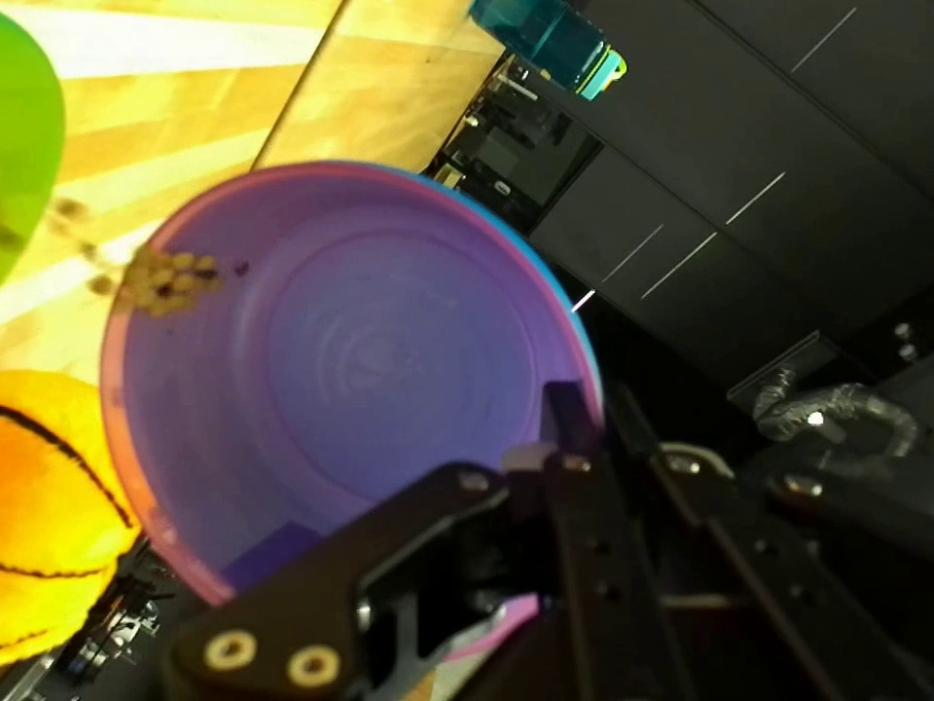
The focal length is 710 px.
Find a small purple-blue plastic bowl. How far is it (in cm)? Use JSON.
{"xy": [353, 371], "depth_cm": 19.7}
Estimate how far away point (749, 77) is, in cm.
469.9
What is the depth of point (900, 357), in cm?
548.1
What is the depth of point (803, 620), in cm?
8.1
